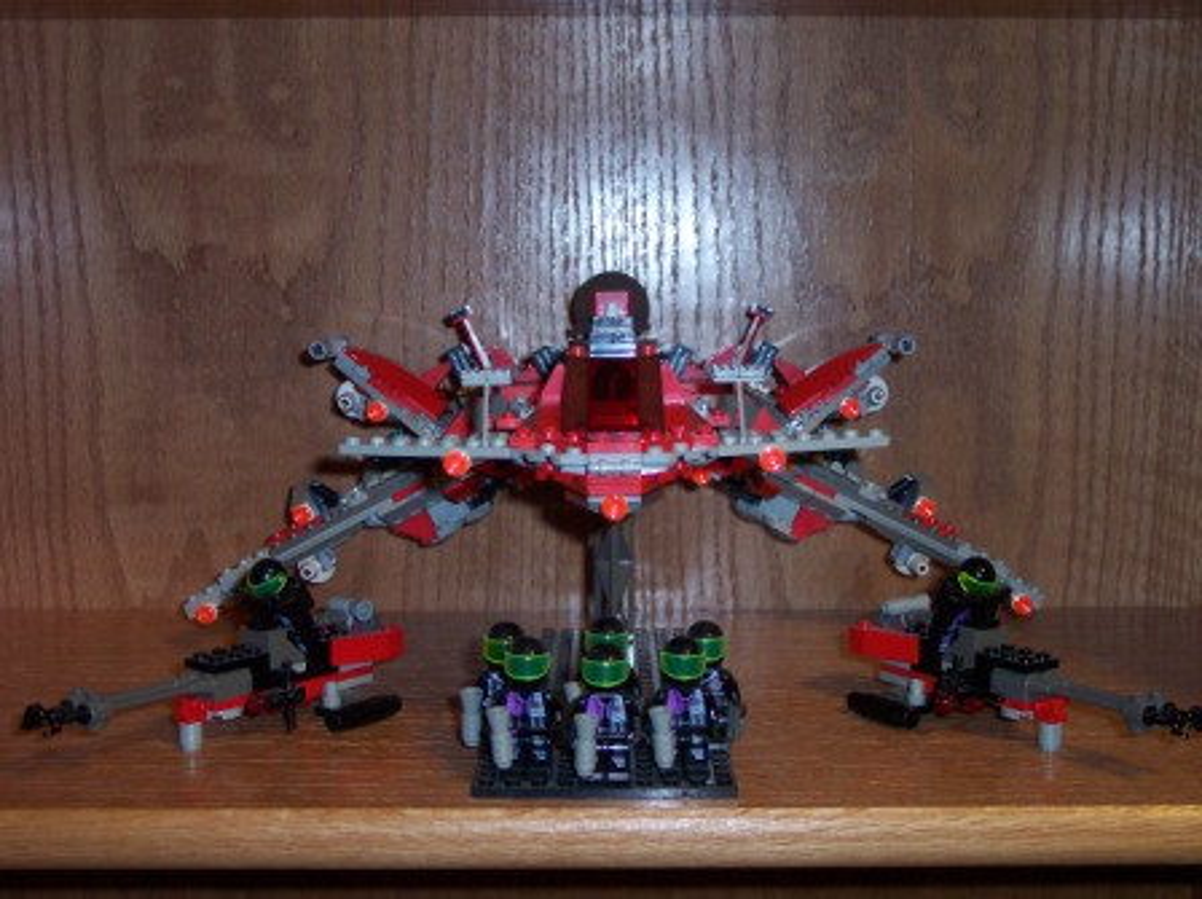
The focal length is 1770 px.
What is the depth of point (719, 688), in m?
0.560
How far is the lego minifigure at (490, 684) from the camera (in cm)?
57.0
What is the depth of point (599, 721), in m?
0.534
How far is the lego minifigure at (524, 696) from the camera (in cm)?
55.1
